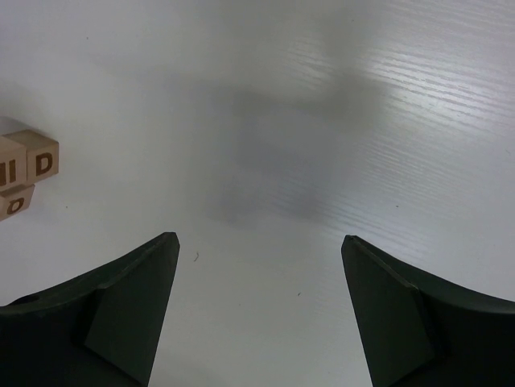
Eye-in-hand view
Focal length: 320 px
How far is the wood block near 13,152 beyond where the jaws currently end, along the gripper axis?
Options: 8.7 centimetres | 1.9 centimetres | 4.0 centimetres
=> 8.7 centimetres
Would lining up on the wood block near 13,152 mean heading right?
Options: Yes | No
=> No
